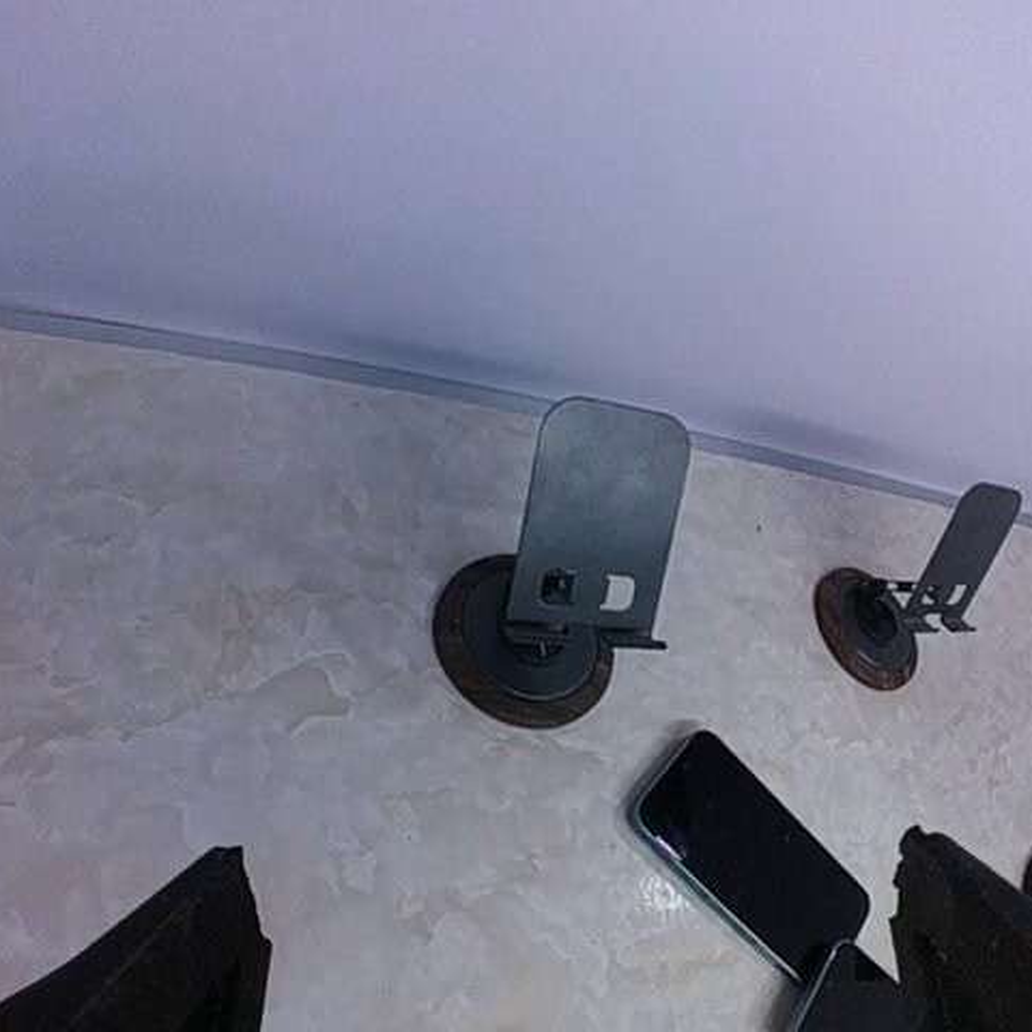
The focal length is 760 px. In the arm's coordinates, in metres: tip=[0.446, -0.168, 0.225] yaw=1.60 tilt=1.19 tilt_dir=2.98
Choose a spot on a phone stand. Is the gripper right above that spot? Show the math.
Phone stand: pixel (529, 624)
Going straight down, the gripper lands at: (331, 980)
Offset right in the picture ≈ 0.054 m
Offset up in the picture ≈ 0.144 m
Picture right, in the arm's axes = (cos(yaw), sin(yaw)) = (cos(1.60), sin(1.60)) = (-0.029, 1.000)
Picture up, in the arm's axes = (-sin(yaw), cos(yaw)) = (-1.000, -0.029)
Move = offset right × picture right + offset up × picture up = 0.054 × (-0.029, 1.000) + 0.144 × (-1.000, -0.029) = (-0.146, 0.050) m
Goal = tip + move = (0.446, -0.168) + (-0.146, 0.050) = (0.300, -0.118) m
Length of the move = √((-0.146)² + 0.050²) = 0.154 m
Lined up (within 0.02 m)? 0.154 ≥ 0.02, so no
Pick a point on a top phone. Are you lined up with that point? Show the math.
Top phone: pixel (706, 815)
Going straight down, the gripper lands at: (331, 980)
Offset right in the picture ≈ 0.168 m
Offset up in the picture ≈ 0.089 m
Picture right, in the arm's axes = (cos(yaw), sin(yaw)) = (cos(1.60), sin(1.60)) = (-0.029, 1.000)
Picture up, in the arm's axes = (-sin(yaw), cos(yaw)) = (-1.000, -0.029)
Move = offset right × picture right + offset up × picture up = 0.168 × (-0.029, 1.000) + 0.089 × (-1.000, -0.029) = (-0.094, 0.165) m
Goal = tip + move = (0.446, -0.168) + (-0.094, 0.165) = (0.352, -0.003) m
Length of the move = √((-0.094)² + 0.165²) = 0.190 m
Lined up (within 0.02 m)? 0.190 ≥ 0.02, so no
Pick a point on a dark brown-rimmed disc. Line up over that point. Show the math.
Dark brown-rimmed disc: pixel (538, 689)
Going straight down, the gripper lands at: (331, 980)
Offset right in the picture ≈ 0.078 m
Offset up in the picture ≈ 0.142 m
Picture right, in the arm's axes = (cos(yaw), sin(yaw)) = (cos(1.60), sin(1.60)) = (-0.029, 1.000)
Picture up, in the arm's axes = (-sin(yaw), cos(yaw)) = (-1.000, -0.029)
Move = offset right × picture right + offset up × picture up = 0.078 × (-0.029, 1.000) + 0.142 × (-1.000, -0.029) = (-0.144, 0.074) m
Goal = tip + move = (0.446, -0.168) + (-0.144, 0.074) = (0.302, -0.094) m
Length of the move = √((-0.144)² + 0.074²) = 0.162 m
Lined up already (within 0.02 m)? 0.162 ≥ 0.02, so no
